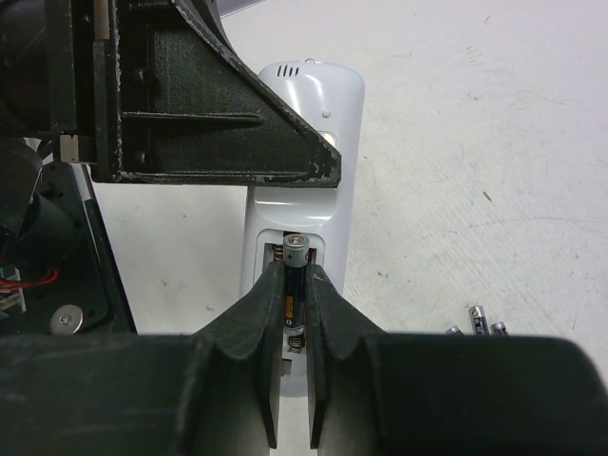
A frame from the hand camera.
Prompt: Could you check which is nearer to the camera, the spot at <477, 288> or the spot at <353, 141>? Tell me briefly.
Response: I'd say the spot at <353, 141>.

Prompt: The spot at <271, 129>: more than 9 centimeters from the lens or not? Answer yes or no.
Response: Yes.

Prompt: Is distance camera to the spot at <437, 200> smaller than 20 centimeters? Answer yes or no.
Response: No.

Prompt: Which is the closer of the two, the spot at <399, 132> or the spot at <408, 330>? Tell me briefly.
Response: The spot at <408, 330>, I think.

